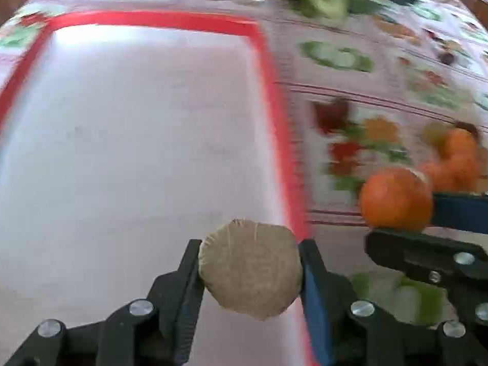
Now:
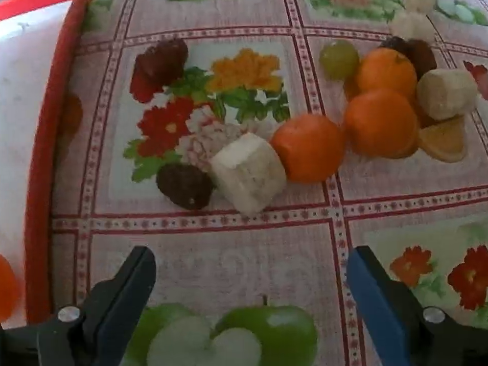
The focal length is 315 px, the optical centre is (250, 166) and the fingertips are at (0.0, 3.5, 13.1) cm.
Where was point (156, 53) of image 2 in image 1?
[332, 104]
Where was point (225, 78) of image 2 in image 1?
[373, 132]
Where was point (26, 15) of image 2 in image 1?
[188, 32]
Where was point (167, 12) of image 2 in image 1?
[315, 71]
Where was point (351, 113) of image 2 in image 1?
[449, 167]
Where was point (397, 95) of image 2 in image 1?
[473, 158]
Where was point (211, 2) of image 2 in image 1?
[345, 72]
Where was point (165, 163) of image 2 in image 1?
[357, 181]
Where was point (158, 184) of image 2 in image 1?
[356, 194]
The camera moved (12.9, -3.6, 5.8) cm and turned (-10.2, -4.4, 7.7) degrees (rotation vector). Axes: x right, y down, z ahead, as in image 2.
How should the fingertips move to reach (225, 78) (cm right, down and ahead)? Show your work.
Match in image 1: (373, 132)
Lens distortion: small
Corrected for the turn = (373, 132) rotated by (10.2, 4.4, -7.7) degrees = (398, 52)
Disparity in x = 398 - 225 = 173 px
Pixels from centre = 398 - 250 = 148 px
Depth = (focal length × move right - pixels from centre × move ahead) / disparity = (315 × 12.9 - 148 × 5.8) / 173 = (4063.5 - 858.4) / 173 = 3205.1 / 173 = 18.5 cm
Right of the camera ≈ -1.5 cm
Down from the camera ≈ -5.4 cm
From the fingertips = (right, down, depth) - fingertips = (-1.5, -5.4, 18.5) - (0.0, 3.5, 13.1) = (-1.5, -8.9, 5.4) cm
If I closed now, would that point be between the fingertips? no
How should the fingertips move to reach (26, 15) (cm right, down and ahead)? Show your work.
Match in image 1: (188, 32)
Lens distortion: too large to triangulate
Depth by eye ≈ 19.1 cm
Right of the camera ≈ -18.8 cm
Down from the camera ≈ -12.7 cm
From the fingertips = (right, down, depth) - fingertips = (-18.8, -12.7, 19.1) - (0.0, 3.5, 13.1) = (-18.8, -16.2, 6.0) cm
If I closed now, would that point be between the fingertips? no
